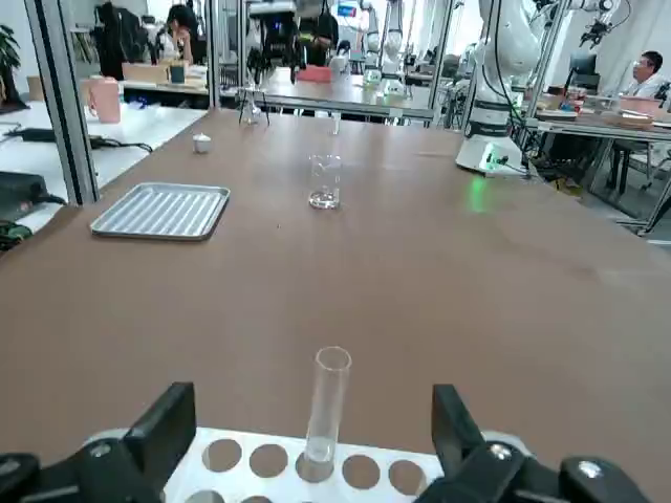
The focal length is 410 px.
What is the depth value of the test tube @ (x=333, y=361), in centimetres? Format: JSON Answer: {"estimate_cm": 21.9}
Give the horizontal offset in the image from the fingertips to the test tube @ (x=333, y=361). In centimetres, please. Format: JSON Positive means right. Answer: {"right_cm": 0.5}
